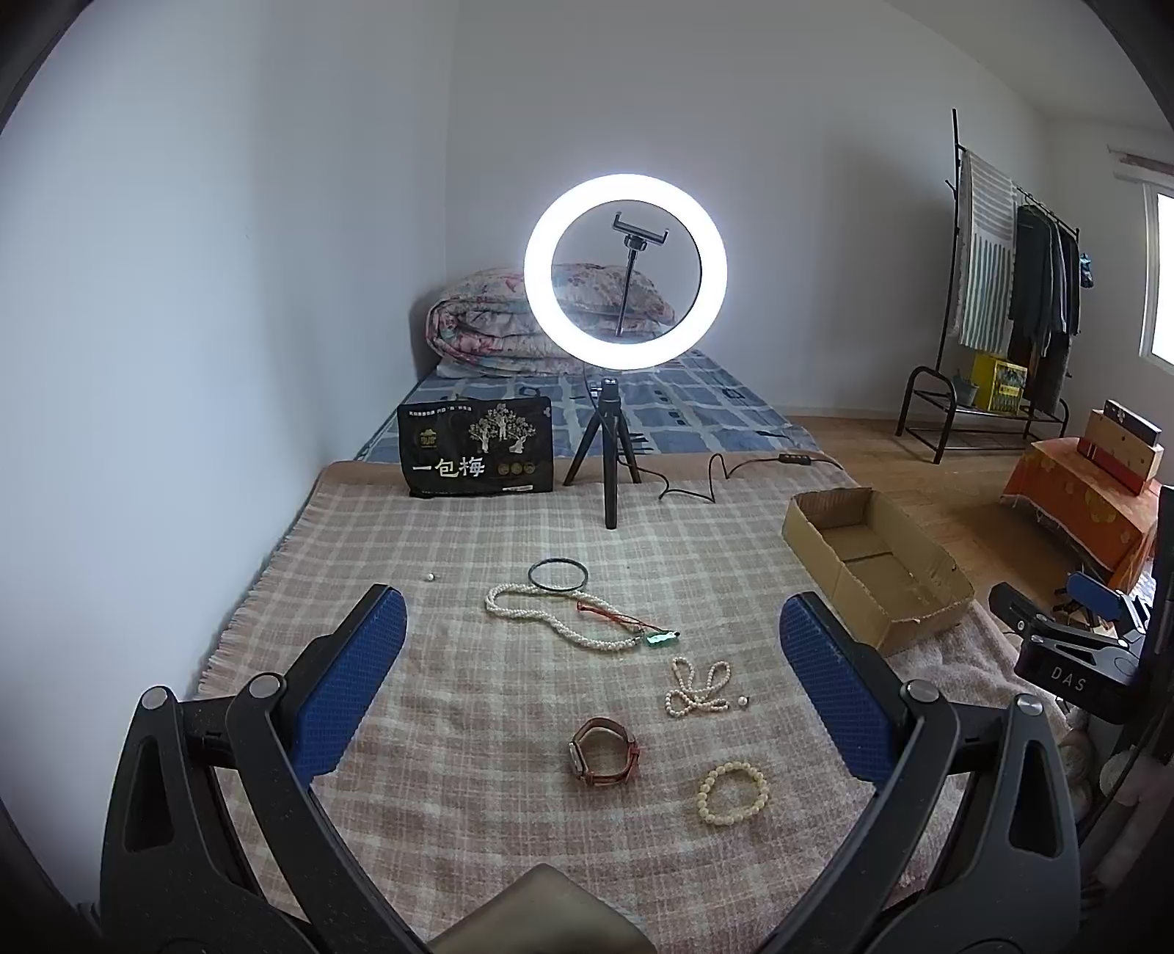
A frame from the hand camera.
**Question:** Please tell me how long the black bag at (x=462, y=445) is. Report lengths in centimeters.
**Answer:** 23.3

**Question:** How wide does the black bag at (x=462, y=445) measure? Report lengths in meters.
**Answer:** 0.145

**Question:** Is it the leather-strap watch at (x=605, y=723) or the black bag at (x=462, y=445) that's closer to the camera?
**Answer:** leather-strap watch

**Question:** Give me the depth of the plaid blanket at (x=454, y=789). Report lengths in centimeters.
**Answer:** 27.8

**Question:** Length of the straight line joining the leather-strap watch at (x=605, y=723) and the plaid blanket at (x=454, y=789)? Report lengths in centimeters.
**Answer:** 13.9

